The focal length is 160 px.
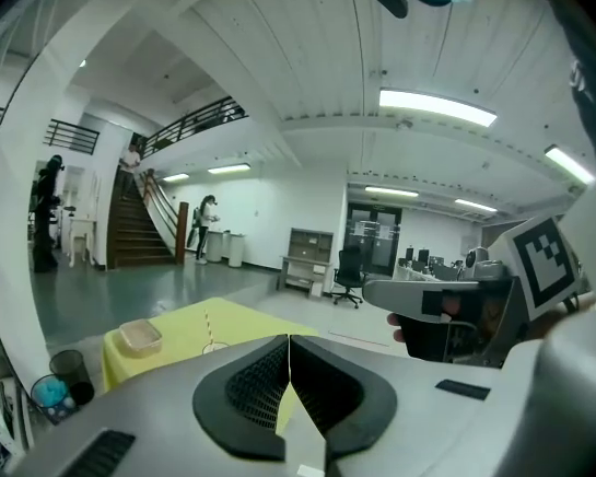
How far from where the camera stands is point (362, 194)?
453.5 cm

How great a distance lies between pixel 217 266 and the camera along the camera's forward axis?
3308 millimetres

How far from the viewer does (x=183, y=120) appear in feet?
11.224

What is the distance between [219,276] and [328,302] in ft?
6.683

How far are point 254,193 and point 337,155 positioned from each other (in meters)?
2.072

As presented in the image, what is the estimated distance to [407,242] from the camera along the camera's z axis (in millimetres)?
4626

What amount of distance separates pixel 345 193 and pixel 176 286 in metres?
3.500

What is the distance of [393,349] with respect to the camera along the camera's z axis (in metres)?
1.561

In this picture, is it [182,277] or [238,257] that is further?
[238,257]

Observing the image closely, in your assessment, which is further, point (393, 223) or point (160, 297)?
point (393, 223)

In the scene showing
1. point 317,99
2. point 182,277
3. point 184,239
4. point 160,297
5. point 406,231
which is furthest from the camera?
point 406,231

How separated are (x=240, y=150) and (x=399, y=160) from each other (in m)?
3.252

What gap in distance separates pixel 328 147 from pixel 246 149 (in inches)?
66.52

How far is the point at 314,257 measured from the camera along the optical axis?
328.5 cm

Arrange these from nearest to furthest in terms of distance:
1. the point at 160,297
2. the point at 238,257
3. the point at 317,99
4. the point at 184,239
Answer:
the point at 160,297, the point at 317,99, the point at 184,239, the point at 238,257

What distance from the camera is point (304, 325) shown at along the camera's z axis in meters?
2.005

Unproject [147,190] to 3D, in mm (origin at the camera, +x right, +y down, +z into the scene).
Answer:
(-4165, -1427, 3553)

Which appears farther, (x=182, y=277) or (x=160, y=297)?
(x=182, y=277)

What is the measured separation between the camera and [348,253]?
329.3 cm

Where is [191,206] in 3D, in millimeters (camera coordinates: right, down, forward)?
(-3256, -1052, 4550)

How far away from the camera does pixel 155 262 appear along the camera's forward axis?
2.565 m

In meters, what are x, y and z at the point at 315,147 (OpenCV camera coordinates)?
(0.345, -1.751, 2.992)

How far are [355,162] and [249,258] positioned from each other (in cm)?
322.9
